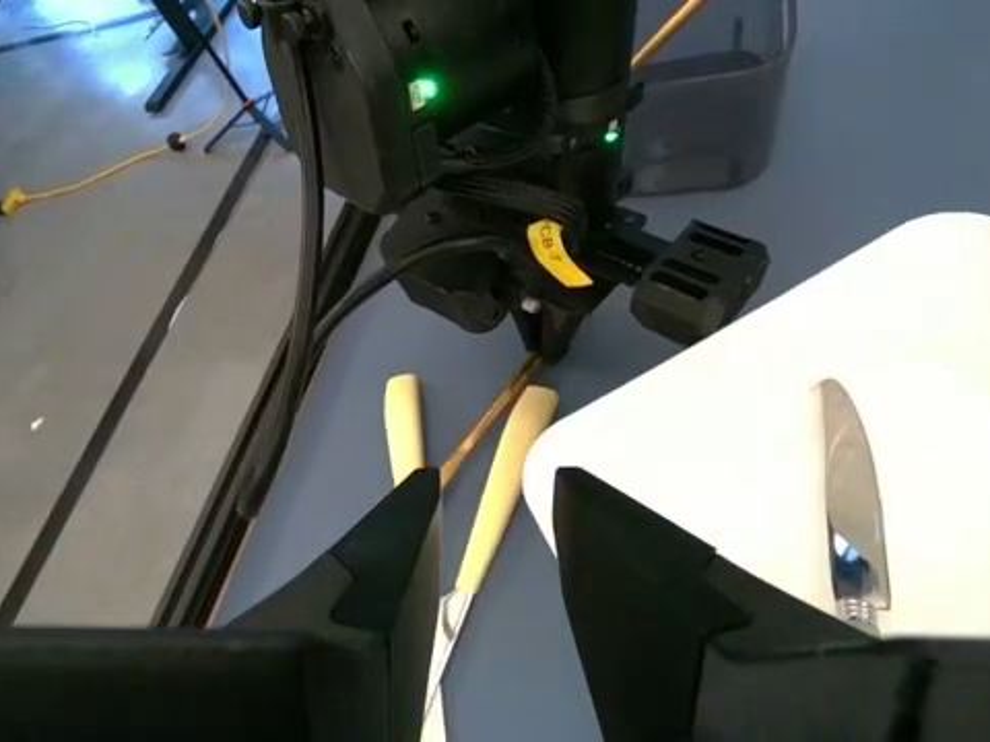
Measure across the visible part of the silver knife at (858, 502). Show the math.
True size ≈ 2.0 cm
Edges: (825, 506), (880, 501)
Apparent size = √((880 − 825)² + (506 − 501)²) = 55 px
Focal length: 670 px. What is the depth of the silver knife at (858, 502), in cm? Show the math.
Depth = focal length × true size ÷ apparent size = 670 × 2.0 ÷ 55 = 24.4 cm
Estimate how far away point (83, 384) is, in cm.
193.0
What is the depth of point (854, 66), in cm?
39.8
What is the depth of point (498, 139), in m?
0.248
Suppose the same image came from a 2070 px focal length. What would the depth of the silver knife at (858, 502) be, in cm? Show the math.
Depth = focal length × true size ÷ apparent size = 2070 × 2.0 ÷ 55 = 75.3 cm
